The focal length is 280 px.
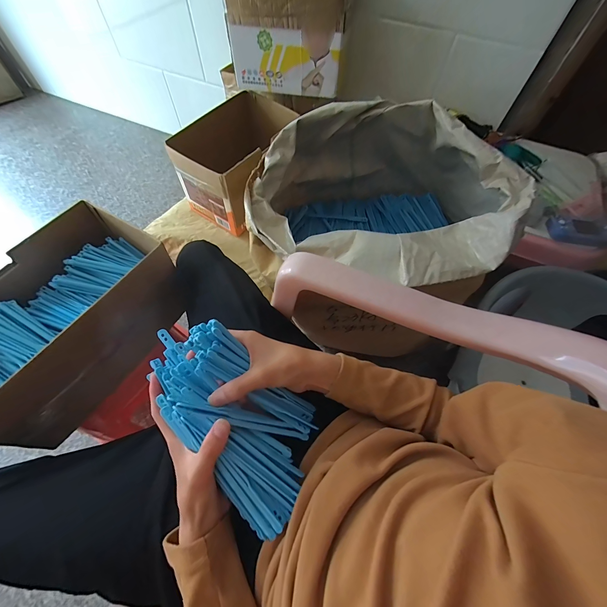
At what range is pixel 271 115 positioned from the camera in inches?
35.61

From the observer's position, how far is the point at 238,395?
264 millimetres

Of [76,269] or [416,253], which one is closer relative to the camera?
[416,253]

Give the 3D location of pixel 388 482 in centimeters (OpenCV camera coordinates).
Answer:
(7.4, 15.6, 24.7)

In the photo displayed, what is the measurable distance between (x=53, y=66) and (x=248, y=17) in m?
1.45

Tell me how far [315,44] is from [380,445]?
3.014 ft

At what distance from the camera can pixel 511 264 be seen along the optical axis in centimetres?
73.0

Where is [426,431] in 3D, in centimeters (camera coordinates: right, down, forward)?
(13.6, 14.2, 31.2)

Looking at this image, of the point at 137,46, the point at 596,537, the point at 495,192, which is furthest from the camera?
the point at 137,46

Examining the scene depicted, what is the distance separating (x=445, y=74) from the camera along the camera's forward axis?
2.707 feet

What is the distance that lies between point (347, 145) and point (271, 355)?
0.46 m

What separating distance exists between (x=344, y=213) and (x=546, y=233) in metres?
0.46

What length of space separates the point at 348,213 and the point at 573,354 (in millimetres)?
495

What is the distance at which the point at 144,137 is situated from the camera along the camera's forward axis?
1477 mm

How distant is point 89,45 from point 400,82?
4.600 ft

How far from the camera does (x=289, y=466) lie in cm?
27.5

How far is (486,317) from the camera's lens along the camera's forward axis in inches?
12.96

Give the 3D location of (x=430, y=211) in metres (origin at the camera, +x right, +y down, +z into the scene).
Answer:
(0.281, -0.203, 0.625)

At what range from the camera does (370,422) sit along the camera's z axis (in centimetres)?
32.0

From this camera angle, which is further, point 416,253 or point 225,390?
point 416,253

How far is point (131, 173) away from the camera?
1.31 meters

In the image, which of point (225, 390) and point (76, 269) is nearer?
point (225, 390)

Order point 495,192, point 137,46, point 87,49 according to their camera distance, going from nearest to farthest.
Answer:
point 495,192
point 137,46
point 87,49
